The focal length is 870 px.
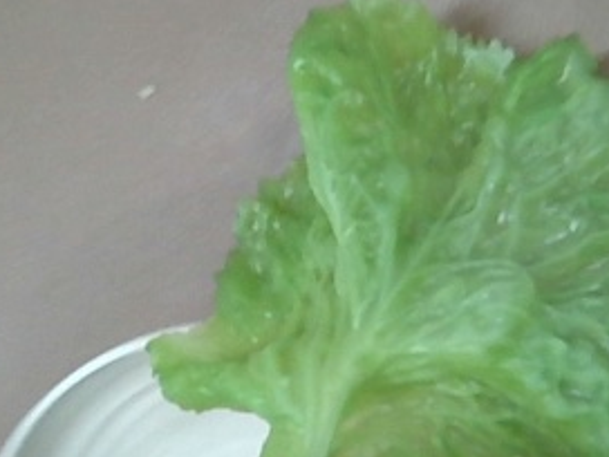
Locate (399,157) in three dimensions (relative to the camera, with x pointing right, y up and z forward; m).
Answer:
(0.019, 0.014, 0.174)

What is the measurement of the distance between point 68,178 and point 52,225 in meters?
0.017

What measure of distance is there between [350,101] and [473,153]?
0.089 ft

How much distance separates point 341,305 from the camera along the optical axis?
171mm

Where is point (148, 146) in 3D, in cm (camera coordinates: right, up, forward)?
(-4.7, 2.5, 26.6)

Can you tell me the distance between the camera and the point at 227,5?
0.821 feet

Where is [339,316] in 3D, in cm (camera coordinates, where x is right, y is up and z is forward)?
(0.7, -1.7, 17.0)

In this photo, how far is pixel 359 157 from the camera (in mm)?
174

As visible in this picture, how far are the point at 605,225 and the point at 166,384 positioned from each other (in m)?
0.096

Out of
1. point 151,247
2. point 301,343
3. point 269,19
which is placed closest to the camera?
point 301,343

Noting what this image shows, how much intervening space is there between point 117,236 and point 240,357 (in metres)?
0.109

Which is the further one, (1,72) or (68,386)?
(1,72)

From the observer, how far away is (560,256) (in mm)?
169

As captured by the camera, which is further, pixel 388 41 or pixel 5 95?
pixel 5 95

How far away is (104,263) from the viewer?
27.8 centimetres

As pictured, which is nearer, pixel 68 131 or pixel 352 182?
pixel 352 182

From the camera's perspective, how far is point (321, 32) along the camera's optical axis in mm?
182

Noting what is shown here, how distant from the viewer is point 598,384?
16.6 cm

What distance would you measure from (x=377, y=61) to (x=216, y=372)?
72 mm

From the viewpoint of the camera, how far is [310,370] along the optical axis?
0.167 m

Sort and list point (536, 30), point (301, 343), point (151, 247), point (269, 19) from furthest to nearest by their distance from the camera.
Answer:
point (151, 247), point (269, 19), point (536, 30), point (301, 343)

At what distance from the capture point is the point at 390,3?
187 millimetres

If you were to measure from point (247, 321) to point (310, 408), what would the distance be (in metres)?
0.028
